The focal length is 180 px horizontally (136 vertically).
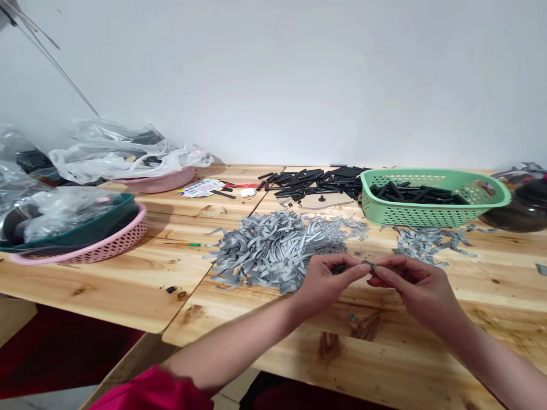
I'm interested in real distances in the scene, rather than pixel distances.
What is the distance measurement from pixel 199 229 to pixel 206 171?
492 mm

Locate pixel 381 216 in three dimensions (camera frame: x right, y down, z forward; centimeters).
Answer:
(25.7, 3.6, 39.0)

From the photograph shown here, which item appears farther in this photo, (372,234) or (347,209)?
(347,209)

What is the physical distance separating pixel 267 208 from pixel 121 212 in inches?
13.68

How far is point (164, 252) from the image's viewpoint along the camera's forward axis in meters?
0.47

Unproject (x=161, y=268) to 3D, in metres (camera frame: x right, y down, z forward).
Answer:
(-0.242, 0.184, 0.428)

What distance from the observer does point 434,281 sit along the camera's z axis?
0.641 ft

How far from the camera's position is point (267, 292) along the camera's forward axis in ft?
1.10

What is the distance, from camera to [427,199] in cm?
39.8

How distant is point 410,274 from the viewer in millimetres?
223

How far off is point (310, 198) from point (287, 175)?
0.22 meters

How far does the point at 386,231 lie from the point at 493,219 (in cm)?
26.2

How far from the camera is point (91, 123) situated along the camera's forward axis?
0.76 metres

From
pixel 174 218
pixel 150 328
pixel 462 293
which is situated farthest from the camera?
pixel 174 218

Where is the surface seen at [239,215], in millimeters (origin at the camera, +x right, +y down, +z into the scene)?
(-95, 41, 537)

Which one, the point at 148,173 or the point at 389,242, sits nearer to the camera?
the point at 389,242

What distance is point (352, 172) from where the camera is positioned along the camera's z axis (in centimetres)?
66.1

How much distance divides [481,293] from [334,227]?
11.51 inches

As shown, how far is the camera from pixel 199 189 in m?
0.72

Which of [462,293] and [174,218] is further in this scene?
[174,218]

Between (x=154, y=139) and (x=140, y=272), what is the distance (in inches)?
30.29

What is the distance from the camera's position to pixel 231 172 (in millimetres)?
831

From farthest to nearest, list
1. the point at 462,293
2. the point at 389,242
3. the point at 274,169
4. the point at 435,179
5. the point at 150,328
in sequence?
the point at 274,169 → the point at 435,179 → the point at 389,242 → the point at 150,328 → the point at 462,293
